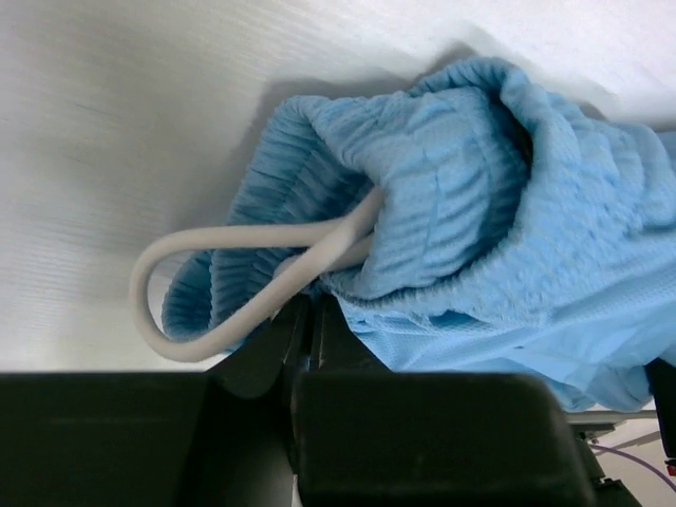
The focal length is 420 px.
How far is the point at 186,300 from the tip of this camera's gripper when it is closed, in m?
0.048

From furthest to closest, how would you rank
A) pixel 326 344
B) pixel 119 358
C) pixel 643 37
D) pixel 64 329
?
pixel 119 358
pixel 64 329
pixel 643 37
pixel 326 344

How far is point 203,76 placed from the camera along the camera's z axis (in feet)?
0.361

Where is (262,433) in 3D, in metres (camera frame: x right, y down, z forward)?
(-0.008, 0.022, 0.051)

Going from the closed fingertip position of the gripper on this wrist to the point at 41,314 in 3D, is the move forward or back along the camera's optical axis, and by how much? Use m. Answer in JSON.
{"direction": "forward", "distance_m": 0.025}

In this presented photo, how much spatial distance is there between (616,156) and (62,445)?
14.6 centimetres

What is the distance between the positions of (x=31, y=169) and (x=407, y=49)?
11.5 cm

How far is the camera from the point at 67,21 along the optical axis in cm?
9.5

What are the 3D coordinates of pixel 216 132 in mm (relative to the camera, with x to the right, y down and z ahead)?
(-34, -37, 123)

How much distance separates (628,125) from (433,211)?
0.286ft

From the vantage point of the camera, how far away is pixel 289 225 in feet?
0.396

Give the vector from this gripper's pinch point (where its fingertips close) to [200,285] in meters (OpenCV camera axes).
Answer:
(-0.042, -0.006, 0.003)

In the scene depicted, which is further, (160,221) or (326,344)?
(160,221)

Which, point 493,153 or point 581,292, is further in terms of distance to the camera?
point 581,292

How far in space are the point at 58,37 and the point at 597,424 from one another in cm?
77.4

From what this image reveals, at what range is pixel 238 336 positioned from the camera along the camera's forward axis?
120 mm

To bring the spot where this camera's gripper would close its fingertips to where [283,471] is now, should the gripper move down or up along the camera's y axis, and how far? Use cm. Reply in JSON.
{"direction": "down", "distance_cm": 1.8}

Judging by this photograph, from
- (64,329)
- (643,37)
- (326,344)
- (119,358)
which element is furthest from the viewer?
(119,358)

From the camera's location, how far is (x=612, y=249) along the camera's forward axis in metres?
0.129

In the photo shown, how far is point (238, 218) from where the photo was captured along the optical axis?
0.135 metres

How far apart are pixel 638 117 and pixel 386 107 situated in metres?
0.105

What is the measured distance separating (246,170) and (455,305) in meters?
0.075

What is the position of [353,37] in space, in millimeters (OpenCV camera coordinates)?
(6, -58, 109)

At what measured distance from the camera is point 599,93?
0.137 metres

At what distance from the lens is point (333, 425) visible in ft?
0.103

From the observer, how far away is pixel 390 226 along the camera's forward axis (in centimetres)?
10.4

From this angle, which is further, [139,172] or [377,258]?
[139,172]
